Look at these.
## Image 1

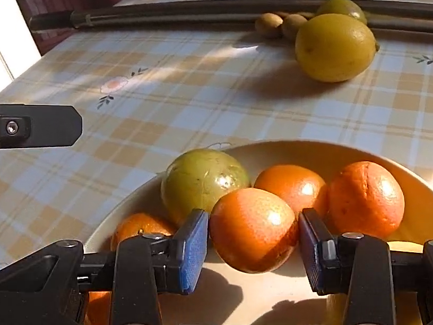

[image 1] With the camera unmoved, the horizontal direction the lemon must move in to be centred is left.
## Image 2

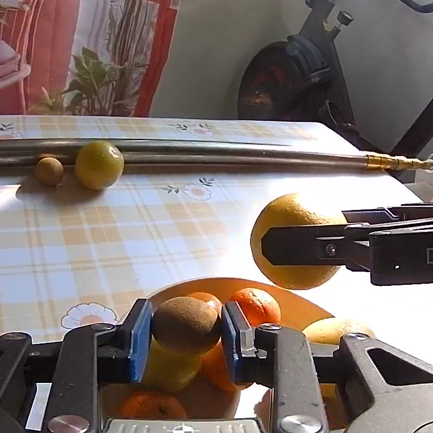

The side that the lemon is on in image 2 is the left.
